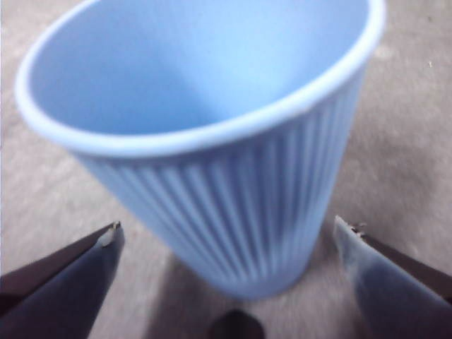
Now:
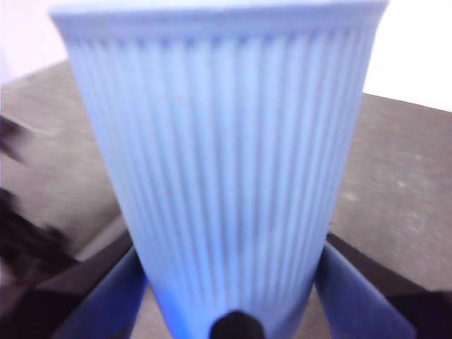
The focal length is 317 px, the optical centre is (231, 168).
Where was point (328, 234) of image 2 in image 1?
on the gripper
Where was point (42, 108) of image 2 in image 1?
out of view
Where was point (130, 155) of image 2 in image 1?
moved
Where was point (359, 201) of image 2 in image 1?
[406, 61]
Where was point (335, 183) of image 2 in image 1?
moved
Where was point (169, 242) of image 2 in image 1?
moved
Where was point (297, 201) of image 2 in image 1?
moved
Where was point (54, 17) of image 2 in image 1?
moved
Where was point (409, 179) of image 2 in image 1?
out of view
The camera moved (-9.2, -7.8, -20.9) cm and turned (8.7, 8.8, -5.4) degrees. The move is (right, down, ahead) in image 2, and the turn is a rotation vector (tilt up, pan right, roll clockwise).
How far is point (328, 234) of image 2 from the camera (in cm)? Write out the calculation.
Same point in image 1: it moves with the camera, so can't triangulate
Estimated depth ≈ 12.0 cm
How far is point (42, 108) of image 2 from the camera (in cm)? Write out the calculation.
Same point in image 1: out of view, so can't triangulate
Estimated depth ≈ 67.2 cm
